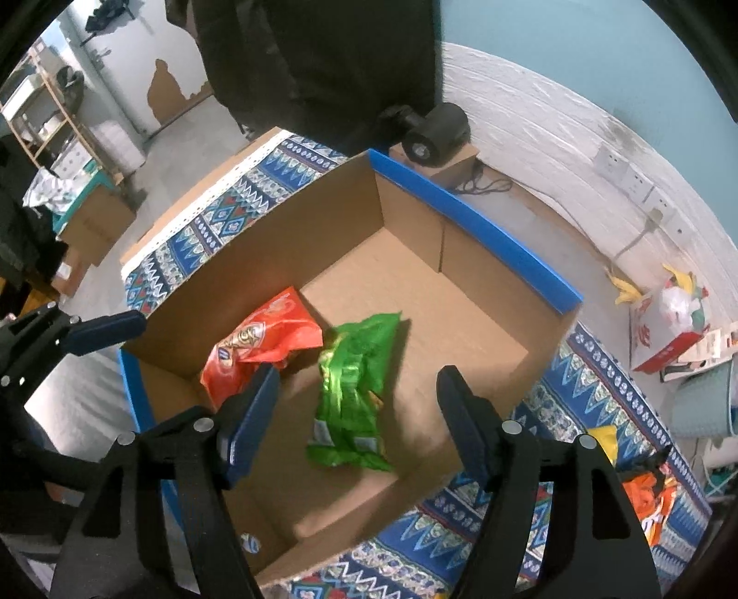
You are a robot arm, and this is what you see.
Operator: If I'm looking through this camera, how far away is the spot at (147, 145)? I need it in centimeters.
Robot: 151
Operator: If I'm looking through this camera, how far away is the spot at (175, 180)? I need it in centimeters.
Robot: 116
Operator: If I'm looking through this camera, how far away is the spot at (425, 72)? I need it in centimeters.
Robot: 60
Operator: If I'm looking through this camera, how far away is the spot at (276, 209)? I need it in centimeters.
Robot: 23
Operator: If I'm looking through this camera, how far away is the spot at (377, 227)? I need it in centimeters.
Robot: 33
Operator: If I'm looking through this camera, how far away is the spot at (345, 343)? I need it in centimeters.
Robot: 23
